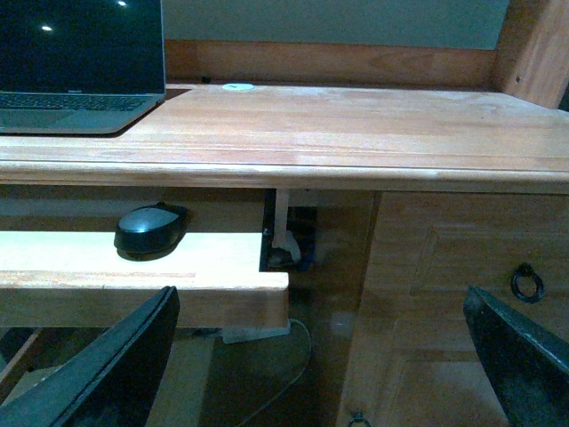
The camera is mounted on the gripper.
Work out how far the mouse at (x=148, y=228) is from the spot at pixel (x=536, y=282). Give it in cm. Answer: 44.5
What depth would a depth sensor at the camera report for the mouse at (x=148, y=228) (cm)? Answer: 33.5
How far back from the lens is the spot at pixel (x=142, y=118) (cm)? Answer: 48.1
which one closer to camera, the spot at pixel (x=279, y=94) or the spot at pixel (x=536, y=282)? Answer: spot at pixel (x=536, y=282)
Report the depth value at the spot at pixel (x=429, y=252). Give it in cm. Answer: 40.6
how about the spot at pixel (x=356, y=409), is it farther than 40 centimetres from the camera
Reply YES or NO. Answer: YES.
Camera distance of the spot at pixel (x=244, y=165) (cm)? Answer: 34.3
